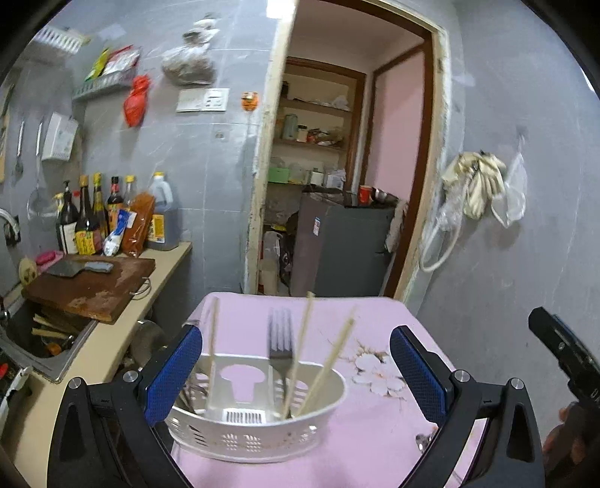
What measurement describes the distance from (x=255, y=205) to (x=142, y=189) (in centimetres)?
42.2

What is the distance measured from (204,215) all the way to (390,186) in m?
1.235

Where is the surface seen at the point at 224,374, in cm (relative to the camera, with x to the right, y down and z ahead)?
(-7.9, 12.2, 22.1)

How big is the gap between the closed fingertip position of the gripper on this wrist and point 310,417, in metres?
0.096

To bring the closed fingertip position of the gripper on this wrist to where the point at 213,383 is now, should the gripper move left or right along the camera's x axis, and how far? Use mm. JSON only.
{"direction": "left", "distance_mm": 88}

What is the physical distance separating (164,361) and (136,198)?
767mm

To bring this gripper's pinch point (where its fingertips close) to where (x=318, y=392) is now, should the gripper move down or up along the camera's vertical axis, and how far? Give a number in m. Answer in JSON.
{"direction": "down", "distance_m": 0.097}

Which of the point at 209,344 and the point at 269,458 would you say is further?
the point at 209,344

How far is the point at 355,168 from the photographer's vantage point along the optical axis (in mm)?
1898

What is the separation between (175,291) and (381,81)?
2.098 meters

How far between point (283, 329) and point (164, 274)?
1.528 feet

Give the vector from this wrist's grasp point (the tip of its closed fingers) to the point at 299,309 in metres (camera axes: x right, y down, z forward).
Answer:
(0.007, 0.068, 0.363)

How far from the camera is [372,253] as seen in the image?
52.61 inches

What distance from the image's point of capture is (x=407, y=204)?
1.189 meters

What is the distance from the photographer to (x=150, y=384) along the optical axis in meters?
0.062

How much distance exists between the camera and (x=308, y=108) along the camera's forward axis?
1.777m

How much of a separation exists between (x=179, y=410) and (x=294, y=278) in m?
1.602

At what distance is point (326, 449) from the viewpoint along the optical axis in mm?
219

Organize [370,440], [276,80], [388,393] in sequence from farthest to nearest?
[276,80] > [388,393] > [370,440]

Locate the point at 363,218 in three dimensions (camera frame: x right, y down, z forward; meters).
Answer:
(0.371, -0.240, 1.234)

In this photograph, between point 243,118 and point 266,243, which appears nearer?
point 243,118

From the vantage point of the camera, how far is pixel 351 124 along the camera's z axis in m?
1.769

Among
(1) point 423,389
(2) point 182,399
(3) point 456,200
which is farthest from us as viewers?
(3) point 456,200

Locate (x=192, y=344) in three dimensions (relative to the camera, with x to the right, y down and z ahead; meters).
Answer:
(-0.050, 0.040, 0.099)

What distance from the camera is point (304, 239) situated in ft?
4.937

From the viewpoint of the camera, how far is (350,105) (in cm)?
174.6

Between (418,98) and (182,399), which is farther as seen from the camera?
(418,98)
